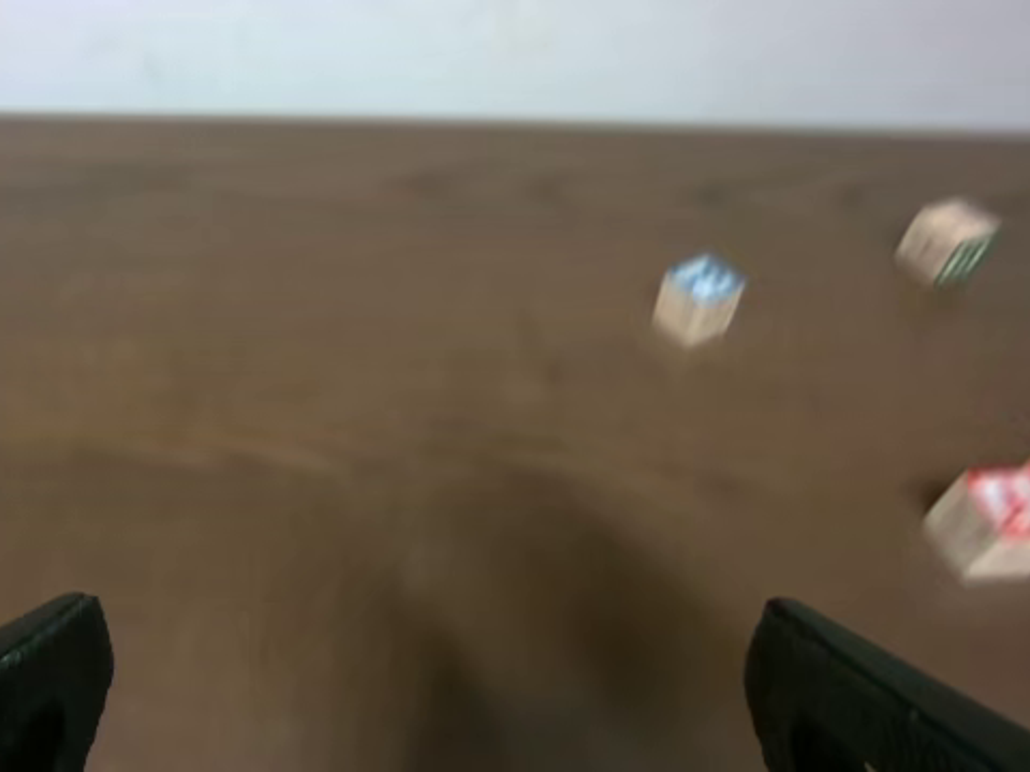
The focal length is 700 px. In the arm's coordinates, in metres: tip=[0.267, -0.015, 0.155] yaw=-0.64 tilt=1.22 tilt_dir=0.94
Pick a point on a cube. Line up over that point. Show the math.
Cube: at (1016, 517)
Going straight down, the gripper lands: below the image
Error right in the image ≈ 0.223 m
Error up in the image ≈ 0.104 m
Image right, in the arm's axes = (cos(yaw), sin(yaw)) = (cos(-0.64), sin(-0.64)) = (0.802, -0.597)
Image up, in the arm's axes = (-sin(yaw), cos(yaw)) = (0.597, 0.802)
Move = error right · image right + error up · image up = 0.223 · (0.802, -0.597) + 0.104 · (0.597, 0.802) = (0.241, -0.050) m
Goal = tip + move = (0.267, -0.015) + (0.241, -0.050) = (0.508, -0.065) m
Distance to move = √(0.241² + (-0.050)²) = 0.246 m
Already lined up (within 0.02 m)? 0.246 ≥ 0.02, so no
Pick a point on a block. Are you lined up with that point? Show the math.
Block: at (702, 286)
Going straight down, the gripper lands: below the image
Error right in the image ≈ 0.142 m
Error up in the image ≈ 0.245 m
Image right, in the arm's axes = (cos(yaw), sin(yaw)) = (cos(-0.64), sin(-0.64)) = (0.802, -0.597)
Image up, in the arm's axes = (-sin(yaw), cos(yaw)) = (0.597, 0.802)
Move = error right · image right + error up · image up = 0.142 · (0.802, -0.597) + 0.245 · (0.597, 0.802) = (0.260, 0.112) m
Goal = tip + move = (0.267, -0.015) + (0.260, 0.112) = (0.527, 0.097) m
Distance to move = √(0.260² + 0.112²) = 0.283 m
Lined up (within 0.02 m)? 0.283 ≥ 0.02, so no
